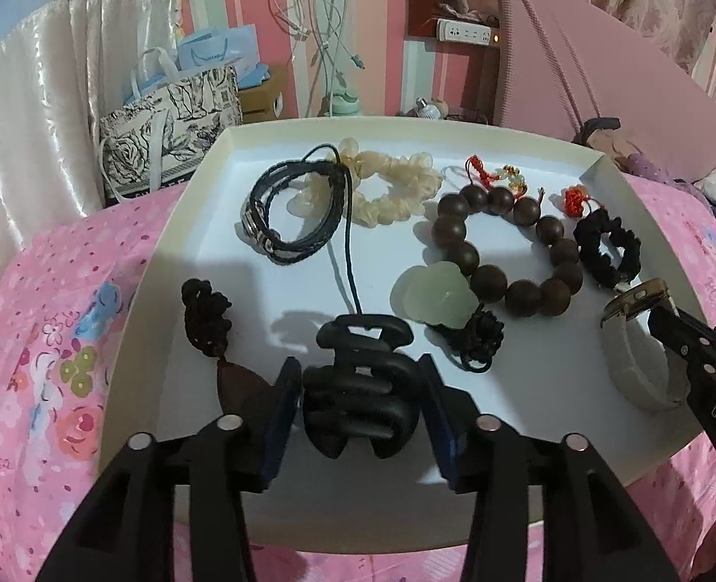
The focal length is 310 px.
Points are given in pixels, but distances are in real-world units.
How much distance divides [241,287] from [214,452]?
10.5cm

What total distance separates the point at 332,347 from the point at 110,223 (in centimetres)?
22.7

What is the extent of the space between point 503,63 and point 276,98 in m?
0.558

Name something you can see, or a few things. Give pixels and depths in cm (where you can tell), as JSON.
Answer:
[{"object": "black braided cord bracelet", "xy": [291, 214]}, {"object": "printed gift bag", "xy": [165, 123], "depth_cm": 33.1}, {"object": "cream scrunchie", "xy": [382, 189]}, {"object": "dark knotted pendant", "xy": [211, 330], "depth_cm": 12.3}, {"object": "pale green jade pendant", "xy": [432, 295], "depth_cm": 14.2}, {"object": "white tray", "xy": [216, 179], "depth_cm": 18.7}]

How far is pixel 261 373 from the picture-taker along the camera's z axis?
0.129m

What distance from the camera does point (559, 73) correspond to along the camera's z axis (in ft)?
1.791

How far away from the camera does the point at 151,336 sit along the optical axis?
12.0cm

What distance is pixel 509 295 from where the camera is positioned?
0.138 meters

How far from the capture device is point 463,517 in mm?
93

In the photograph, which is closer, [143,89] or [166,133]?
[166,133]

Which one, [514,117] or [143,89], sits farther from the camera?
[514,117]

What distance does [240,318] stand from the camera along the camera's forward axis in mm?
145

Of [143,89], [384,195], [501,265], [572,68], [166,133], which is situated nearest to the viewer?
[501,265]

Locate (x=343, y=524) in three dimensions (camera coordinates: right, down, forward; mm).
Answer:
(-5, 88, 93)

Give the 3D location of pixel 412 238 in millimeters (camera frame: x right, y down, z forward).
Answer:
(31, -30, 173)

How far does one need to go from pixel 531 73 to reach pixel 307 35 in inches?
22.53

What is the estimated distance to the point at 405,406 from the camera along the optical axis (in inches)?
3.32

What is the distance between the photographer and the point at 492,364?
5.16 inches
